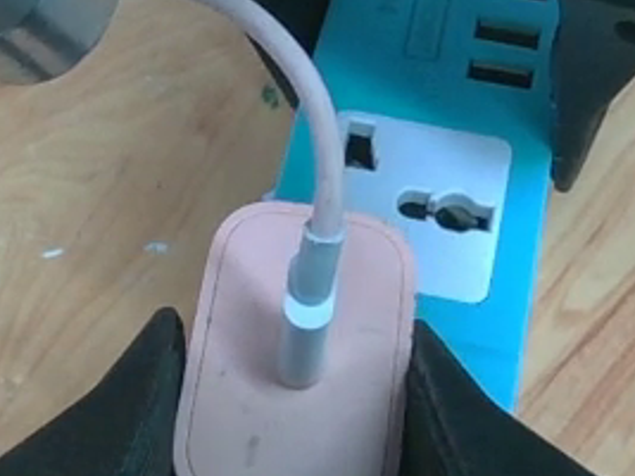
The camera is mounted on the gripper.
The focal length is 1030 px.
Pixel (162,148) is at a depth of 22.3 centimeters.
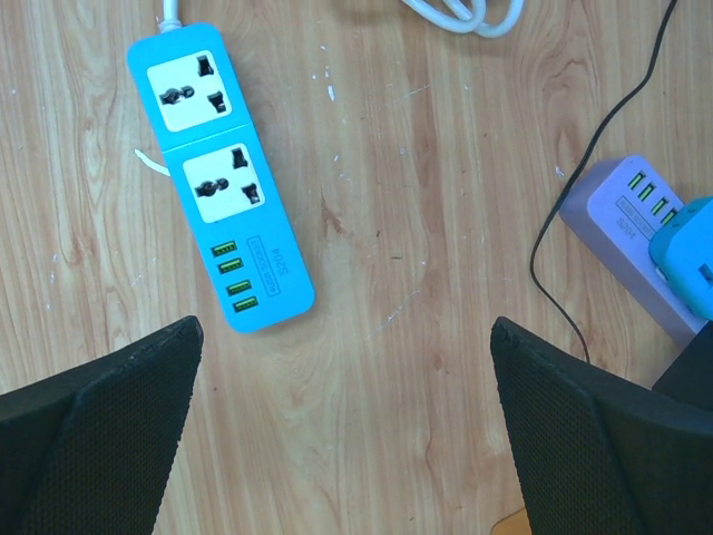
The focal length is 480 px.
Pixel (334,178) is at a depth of 28.6 centimeters.
